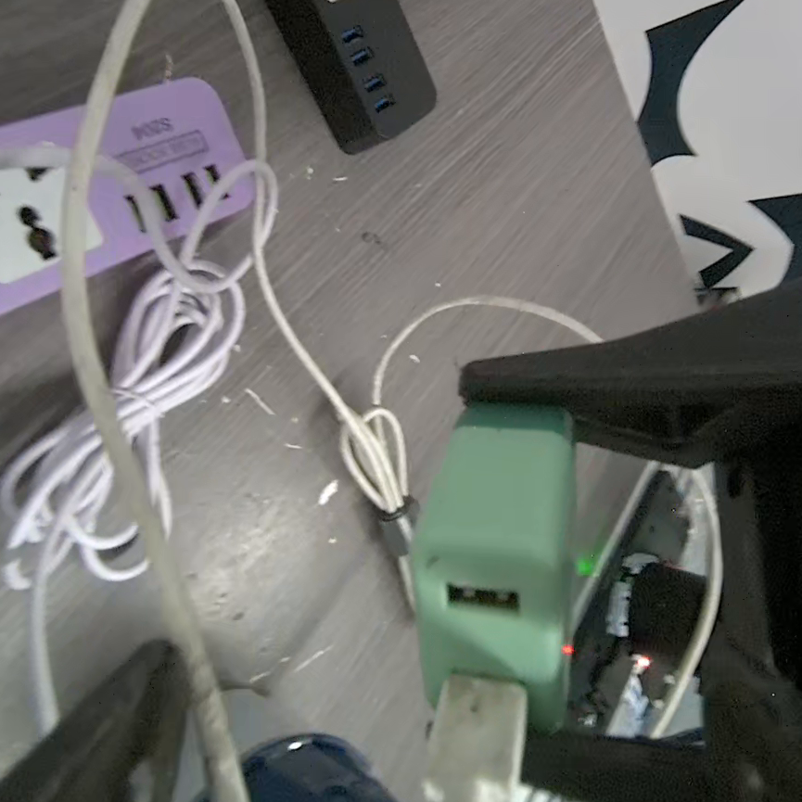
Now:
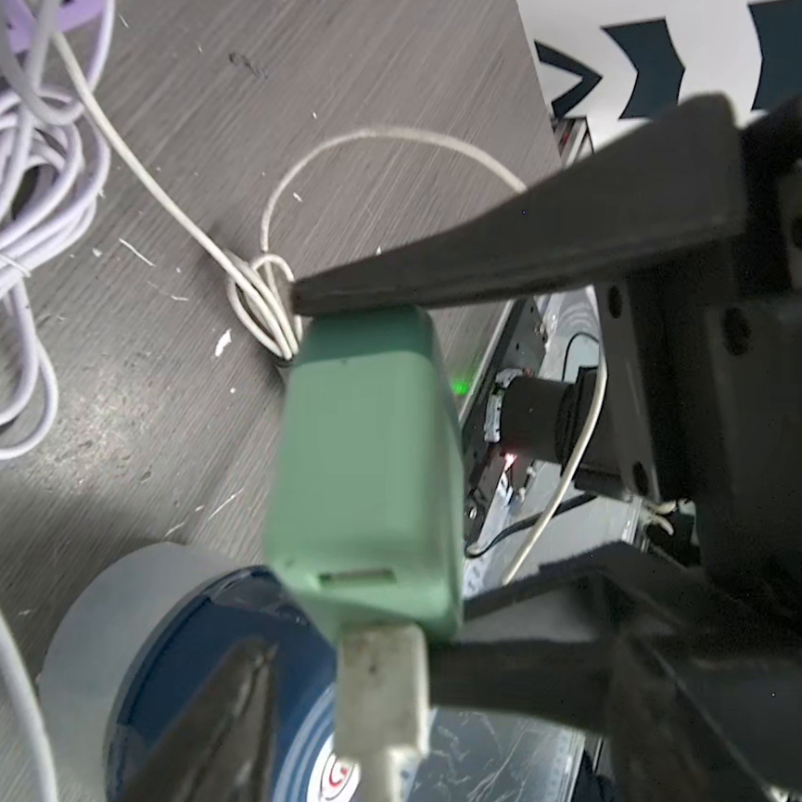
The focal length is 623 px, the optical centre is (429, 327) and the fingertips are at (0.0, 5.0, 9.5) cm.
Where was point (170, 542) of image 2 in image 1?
[251, 691]
